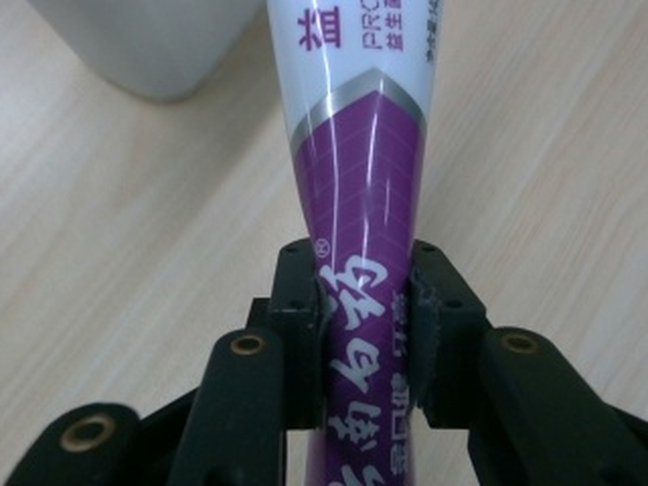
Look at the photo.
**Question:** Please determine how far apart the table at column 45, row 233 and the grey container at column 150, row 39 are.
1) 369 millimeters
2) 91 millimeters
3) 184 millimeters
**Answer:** 2) 91 millimeters

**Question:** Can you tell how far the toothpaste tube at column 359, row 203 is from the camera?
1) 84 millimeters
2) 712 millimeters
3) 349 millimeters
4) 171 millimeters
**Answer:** 1) 84 millimeters

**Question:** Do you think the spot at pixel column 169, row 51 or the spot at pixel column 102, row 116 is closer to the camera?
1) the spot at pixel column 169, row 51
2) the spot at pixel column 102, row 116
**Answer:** 1) the spot at pixel column 169, row 51

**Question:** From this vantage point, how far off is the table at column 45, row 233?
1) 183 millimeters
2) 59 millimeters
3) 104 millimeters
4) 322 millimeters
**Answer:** 1) 183 millimeters

